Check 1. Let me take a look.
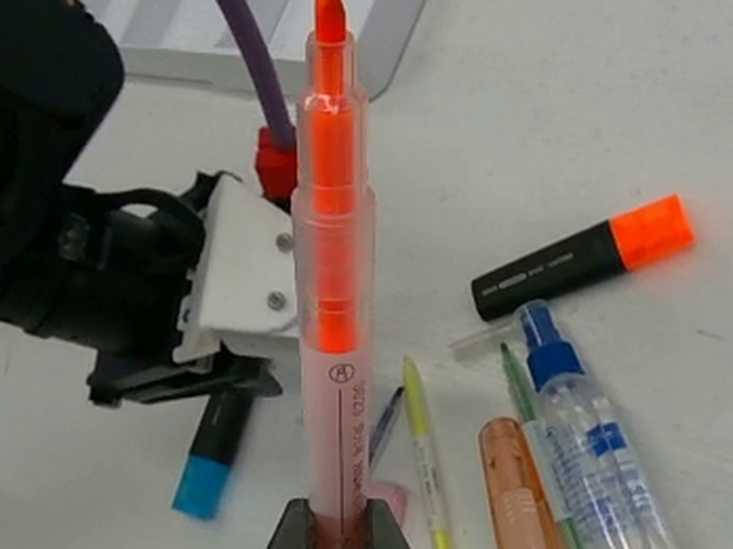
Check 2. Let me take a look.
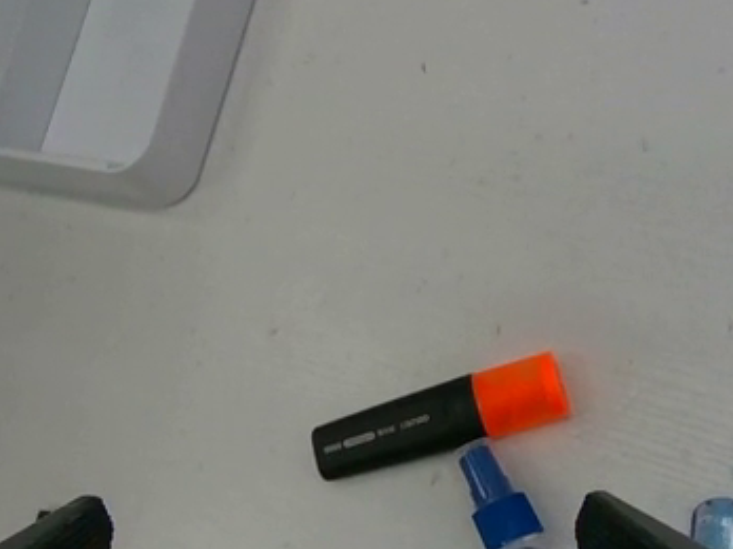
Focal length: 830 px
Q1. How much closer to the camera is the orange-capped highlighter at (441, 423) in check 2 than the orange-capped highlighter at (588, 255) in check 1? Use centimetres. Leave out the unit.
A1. 6.1

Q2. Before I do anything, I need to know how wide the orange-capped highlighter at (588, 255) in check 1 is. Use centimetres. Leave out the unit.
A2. 2.6

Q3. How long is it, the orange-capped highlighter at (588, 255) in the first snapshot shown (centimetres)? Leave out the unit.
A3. 10.4

